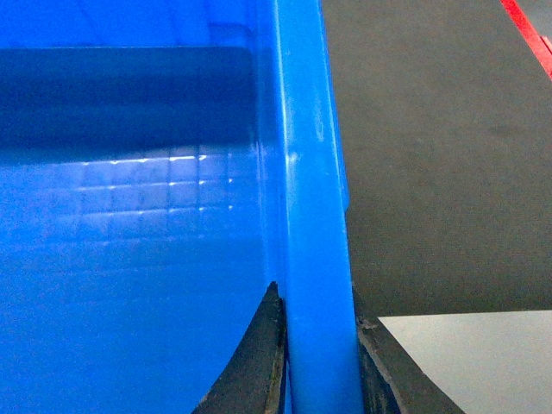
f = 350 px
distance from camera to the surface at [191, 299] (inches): 8.9
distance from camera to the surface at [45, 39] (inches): 9.8
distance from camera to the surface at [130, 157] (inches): 10.4
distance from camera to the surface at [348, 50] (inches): 19.9
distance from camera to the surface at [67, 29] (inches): 9.6
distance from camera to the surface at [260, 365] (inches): 2.7
